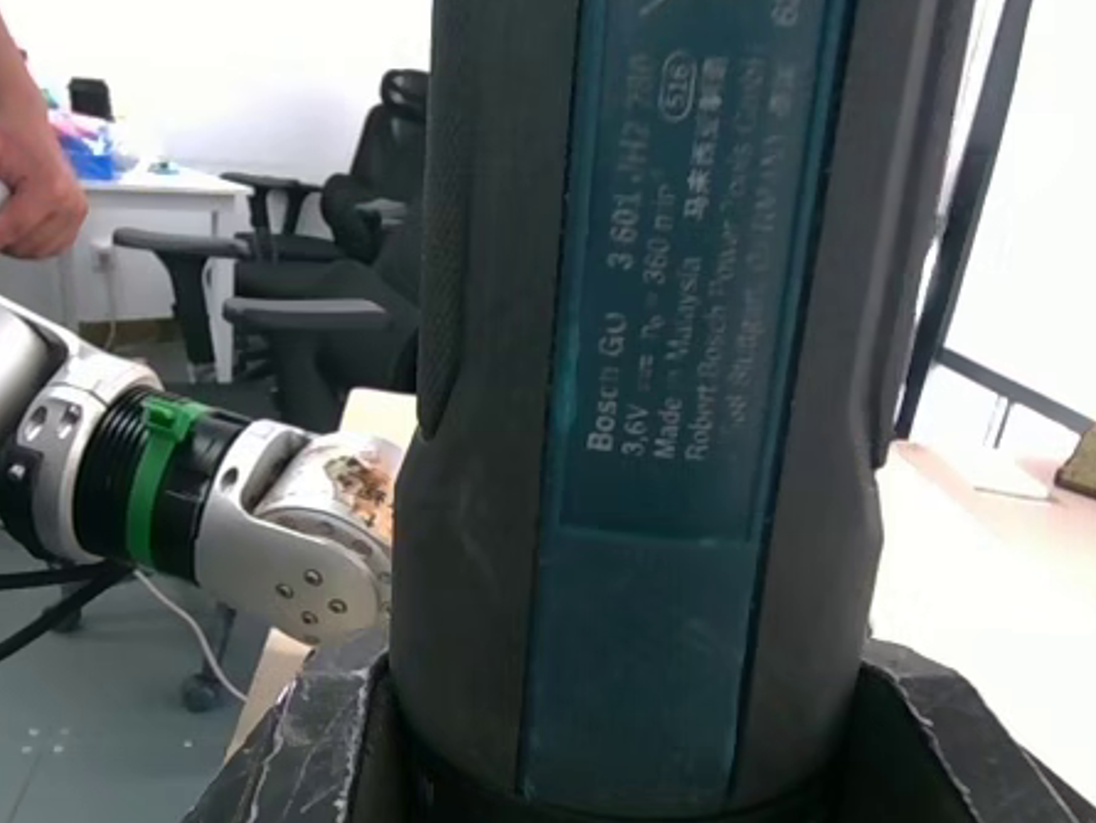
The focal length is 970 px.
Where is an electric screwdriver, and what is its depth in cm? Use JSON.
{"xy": [690, 149], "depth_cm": 5.8}
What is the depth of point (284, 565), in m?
0.279
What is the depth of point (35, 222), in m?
0.635
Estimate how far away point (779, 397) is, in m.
0.062
